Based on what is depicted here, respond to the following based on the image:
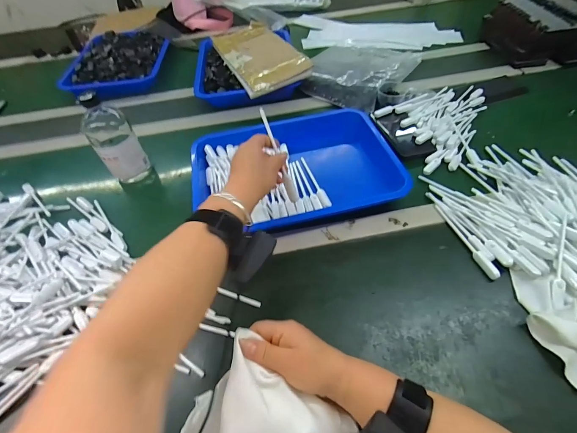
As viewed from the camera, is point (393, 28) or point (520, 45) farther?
point (393, 28)

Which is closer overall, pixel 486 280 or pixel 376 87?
pixel 486 280

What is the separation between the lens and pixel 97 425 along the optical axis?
0.650ft

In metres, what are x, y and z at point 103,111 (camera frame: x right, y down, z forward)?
(-0.333, -0.188, 0.540)

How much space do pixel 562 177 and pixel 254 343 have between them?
0.539 metres

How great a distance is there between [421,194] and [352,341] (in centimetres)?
30.3

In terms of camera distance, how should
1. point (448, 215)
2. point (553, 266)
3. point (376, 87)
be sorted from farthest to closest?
point (376, 87), point (448, 215), point (553, 266)

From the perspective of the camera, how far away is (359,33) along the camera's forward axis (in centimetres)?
99.8

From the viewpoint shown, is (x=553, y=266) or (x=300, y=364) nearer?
(x=300, y=364)

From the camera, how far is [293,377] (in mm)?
302

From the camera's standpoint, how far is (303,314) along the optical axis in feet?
1.362

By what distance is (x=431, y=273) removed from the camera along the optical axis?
436 millimetres

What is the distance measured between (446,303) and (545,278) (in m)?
0.136

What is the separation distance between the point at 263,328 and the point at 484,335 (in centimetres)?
28.0

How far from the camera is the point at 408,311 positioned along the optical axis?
0.410 meters

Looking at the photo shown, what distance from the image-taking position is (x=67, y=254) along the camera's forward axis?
1.608 ft

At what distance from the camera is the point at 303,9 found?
1133 mm

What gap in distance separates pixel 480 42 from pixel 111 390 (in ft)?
3.818

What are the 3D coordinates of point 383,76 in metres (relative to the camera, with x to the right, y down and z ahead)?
(0.234, -0.345, 0.738)

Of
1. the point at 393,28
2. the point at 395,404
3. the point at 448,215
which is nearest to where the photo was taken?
the point at 395,404

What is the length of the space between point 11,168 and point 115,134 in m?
0.316

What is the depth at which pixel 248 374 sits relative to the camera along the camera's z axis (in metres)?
0.291

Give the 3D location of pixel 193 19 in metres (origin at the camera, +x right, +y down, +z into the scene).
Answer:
(-0.335, -0.700, 1.065)
